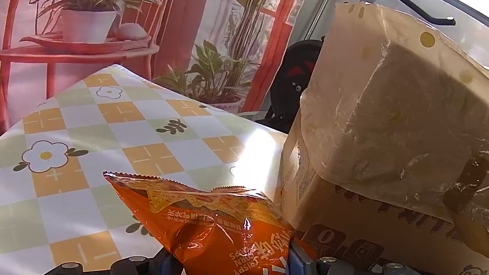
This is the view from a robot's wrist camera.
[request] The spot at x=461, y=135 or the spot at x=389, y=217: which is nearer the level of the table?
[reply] The spot at x=389, y=217.
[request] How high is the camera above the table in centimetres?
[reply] Approx. 21.3cm.
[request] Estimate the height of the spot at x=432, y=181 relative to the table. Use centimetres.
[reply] Approx. 13.2cm.
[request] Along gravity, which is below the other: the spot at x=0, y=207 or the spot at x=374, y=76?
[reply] The spot at x=0, y=207.
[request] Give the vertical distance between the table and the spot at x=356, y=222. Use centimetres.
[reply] Approx. 6.8cm.
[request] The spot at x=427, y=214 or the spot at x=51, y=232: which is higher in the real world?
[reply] The spot at x=427, y=214.
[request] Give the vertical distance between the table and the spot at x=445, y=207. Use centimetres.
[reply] Approx. 11.8cm.
